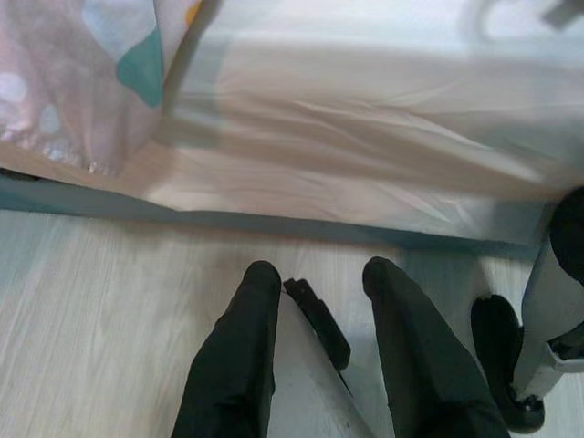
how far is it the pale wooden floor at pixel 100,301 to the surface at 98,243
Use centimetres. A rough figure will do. I get 10 cm.
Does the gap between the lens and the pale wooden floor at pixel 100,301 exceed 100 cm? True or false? False.
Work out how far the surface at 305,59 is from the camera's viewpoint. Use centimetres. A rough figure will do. 22 cm.
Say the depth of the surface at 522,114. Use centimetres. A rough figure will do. Approximately 22 cm.
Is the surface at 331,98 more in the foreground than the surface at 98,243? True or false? True.
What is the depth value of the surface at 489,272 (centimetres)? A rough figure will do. About 56 cm from the camera.
